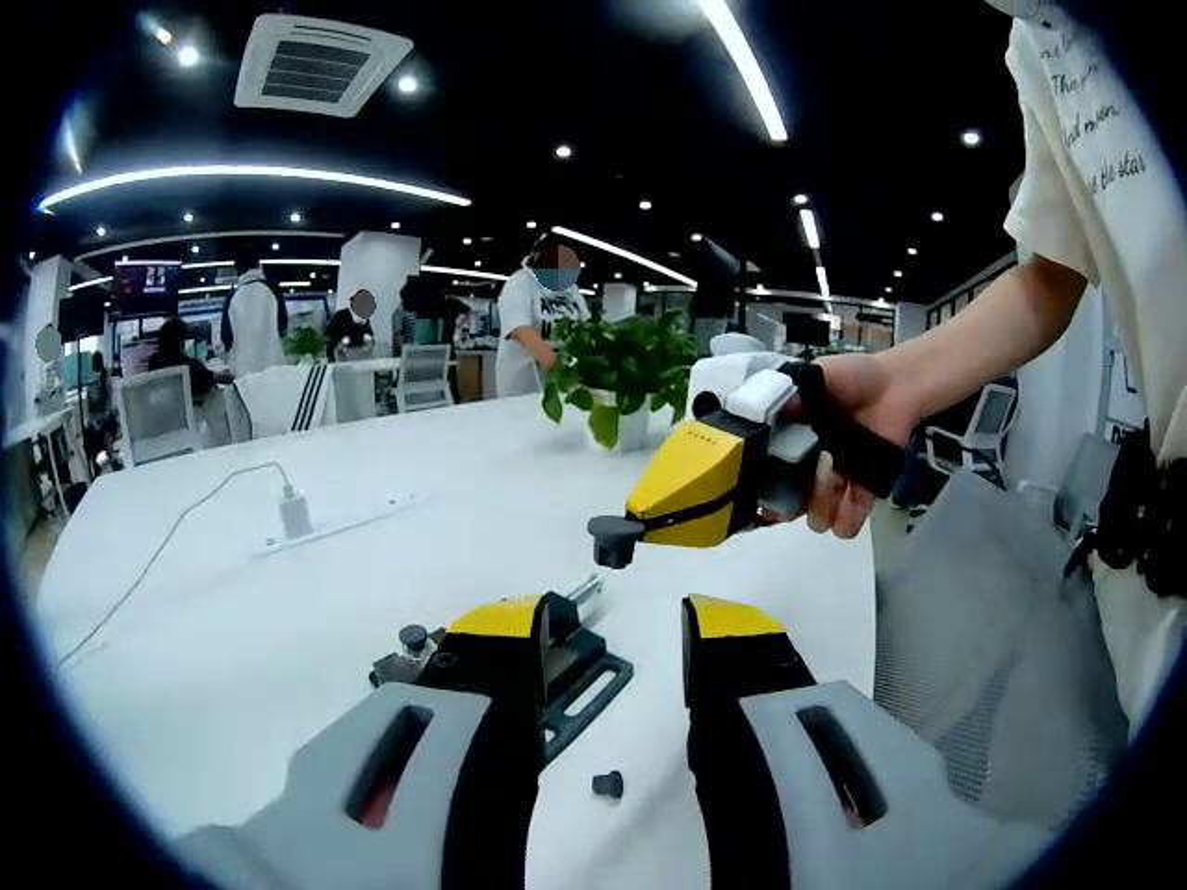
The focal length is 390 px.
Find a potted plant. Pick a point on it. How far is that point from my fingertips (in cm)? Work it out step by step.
Where the fingertips would meet: pixel (617, 615), depth ≈ 11.6 cm
Potted plant: pixel (620, 369), depth ≈ 74.4 cm
Ahead = object depth - fingertip depth = 74.4 - 11.6 = 62.8 cm
Right of the fingertips ≈ 2.3 cm
Down from the fingertips ≈ -17.6 cm
Total distance = sqrt(ahead^2 + right^2 + down^2) = sqrt(62.8^2 + 2.3^2 + (-17.6)^2) = 65.3 cm
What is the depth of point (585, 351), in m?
0.769
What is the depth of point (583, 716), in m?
0.205
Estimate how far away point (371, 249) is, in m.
4.219
